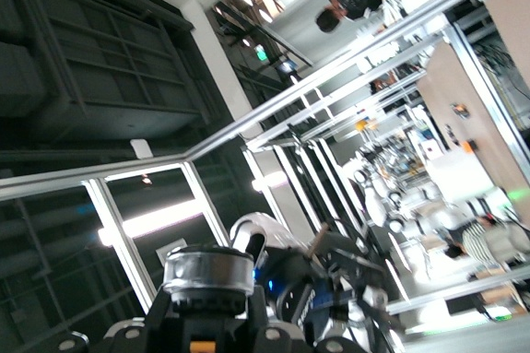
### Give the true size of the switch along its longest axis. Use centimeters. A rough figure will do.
4 centimeters.

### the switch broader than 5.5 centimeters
No.

